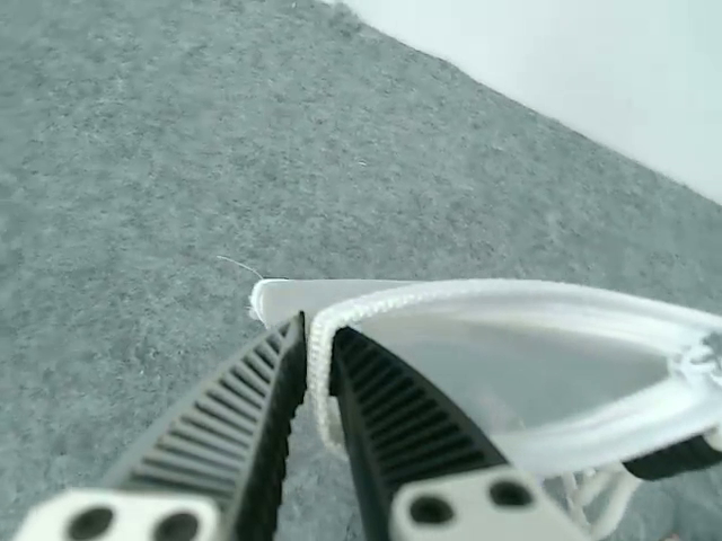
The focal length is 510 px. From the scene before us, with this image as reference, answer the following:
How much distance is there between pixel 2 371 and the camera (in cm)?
27.0

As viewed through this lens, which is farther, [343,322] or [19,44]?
[19,44]

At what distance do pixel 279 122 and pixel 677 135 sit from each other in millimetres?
352

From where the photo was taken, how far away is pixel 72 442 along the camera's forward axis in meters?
0.262

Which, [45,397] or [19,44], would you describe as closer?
[45,397]

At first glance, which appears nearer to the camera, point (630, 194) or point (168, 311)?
point (168, 311)

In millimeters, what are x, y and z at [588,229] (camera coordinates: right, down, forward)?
(191, -40, 429)

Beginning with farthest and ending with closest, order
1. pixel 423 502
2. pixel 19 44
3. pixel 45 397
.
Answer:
pixel 19 44 > pixel 45 397 > pixel 423 502

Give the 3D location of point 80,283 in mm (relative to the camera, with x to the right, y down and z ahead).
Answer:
(-165, 4, 301)

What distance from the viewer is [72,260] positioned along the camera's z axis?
30.6cm

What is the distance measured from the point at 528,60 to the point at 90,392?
1.414 ft

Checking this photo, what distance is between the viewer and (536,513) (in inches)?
2.83

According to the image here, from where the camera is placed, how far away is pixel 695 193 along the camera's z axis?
1.588 ft

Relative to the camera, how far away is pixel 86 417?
0.269 metres

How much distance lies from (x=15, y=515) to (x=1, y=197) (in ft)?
0.613

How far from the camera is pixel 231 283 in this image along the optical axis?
323mm

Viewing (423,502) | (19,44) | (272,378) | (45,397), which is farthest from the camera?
(19,44)

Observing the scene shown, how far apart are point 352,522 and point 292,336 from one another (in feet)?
0.604

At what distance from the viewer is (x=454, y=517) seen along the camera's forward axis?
72 mm

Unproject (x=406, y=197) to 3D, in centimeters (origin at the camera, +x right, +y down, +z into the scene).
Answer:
(3.6, -6.2, 39.5)

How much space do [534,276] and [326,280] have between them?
0.163 m

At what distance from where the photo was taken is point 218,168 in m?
0.365

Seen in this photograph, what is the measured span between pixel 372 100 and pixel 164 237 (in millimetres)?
217
